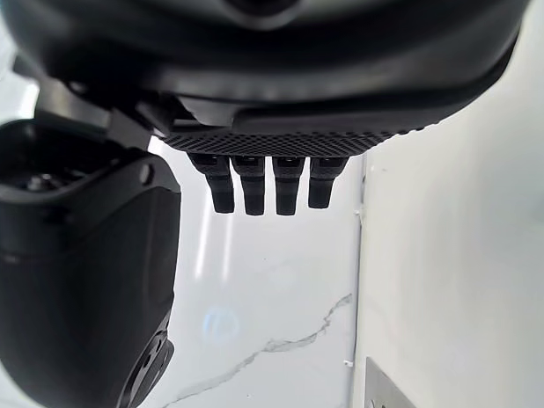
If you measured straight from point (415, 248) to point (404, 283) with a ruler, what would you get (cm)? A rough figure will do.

They're about 5 cm apart.

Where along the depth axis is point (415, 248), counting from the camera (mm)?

Its depth is about 279 mm.

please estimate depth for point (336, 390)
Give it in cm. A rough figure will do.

It's 37 cm away.

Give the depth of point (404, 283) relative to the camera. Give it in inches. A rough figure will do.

I'd say 12 in.

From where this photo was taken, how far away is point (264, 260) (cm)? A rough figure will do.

Estimated at 43 cm.

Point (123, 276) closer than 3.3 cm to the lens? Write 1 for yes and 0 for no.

0

